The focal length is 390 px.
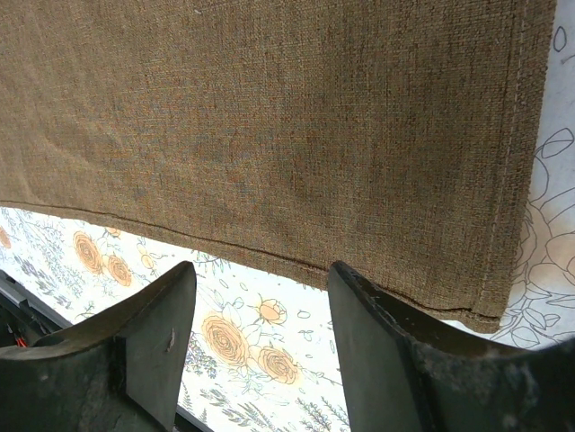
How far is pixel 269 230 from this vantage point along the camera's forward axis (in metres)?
0.195

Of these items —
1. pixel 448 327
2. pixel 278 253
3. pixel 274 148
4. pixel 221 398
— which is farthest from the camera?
pixel 221 398

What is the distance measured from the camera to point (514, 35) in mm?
117

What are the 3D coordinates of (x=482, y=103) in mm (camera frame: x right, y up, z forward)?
(62, 36, 128)

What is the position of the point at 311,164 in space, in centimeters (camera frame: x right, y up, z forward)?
(1.0, 2.2, 16.9)

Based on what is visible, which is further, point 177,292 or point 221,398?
point 221,398

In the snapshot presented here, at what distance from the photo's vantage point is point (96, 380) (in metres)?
0.061

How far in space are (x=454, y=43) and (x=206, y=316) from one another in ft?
0.676

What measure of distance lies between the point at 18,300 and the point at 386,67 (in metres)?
0.500

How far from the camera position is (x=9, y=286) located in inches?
18.13

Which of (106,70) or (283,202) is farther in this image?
(106,70)

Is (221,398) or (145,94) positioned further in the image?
(221,398)

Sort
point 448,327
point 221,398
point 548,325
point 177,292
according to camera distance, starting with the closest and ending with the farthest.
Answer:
point 448,327
point 177,292
point 548,325
point 221,398

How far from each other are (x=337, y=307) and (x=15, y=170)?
0.333 m

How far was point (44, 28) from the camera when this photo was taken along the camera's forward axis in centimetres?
23.3

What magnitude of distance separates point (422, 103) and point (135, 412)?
12.6 cm

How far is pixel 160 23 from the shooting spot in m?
0.184

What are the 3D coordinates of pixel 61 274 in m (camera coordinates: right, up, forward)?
(-0.217, -0.057, 0.358)

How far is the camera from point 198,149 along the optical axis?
7.92 inches

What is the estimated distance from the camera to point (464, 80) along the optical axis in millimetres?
129

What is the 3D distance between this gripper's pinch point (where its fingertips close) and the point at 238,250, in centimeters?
6.3

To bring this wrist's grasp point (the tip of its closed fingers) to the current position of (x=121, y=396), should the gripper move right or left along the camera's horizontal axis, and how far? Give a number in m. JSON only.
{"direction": "left", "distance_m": 0.021}

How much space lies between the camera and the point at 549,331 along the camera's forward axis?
0.475 ft

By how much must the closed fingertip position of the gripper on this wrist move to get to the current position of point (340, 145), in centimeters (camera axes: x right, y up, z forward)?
(3.1, 4.8, 1.0)

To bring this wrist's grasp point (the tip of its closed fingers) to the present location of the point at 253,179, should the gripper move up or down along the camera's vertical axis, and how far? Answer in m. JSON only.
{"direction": "up", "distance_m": 0.038}

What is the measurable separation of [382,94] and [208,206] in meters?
0.111

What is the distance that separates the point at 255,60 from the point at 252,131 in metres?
0.031
